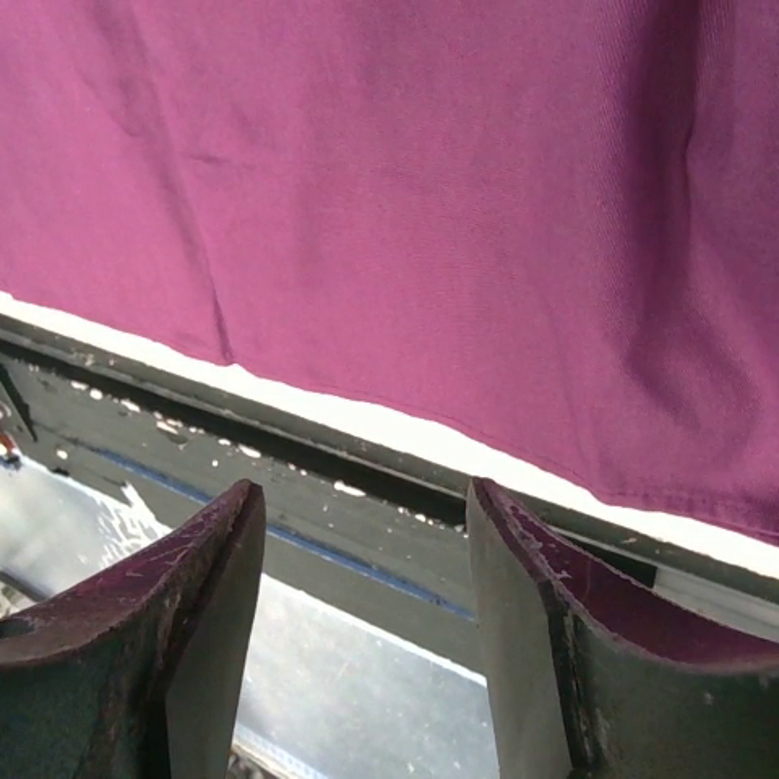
Is the purple cloth at [658, 236] on the gripper's line, within 2 inches?
a: No
b: Yes
a
the depth at the purple cloth at [658, 236]?
a: 11.5 inches
b: 7.2 inches
c: 4.5 inches
d: 18.6 inches
b
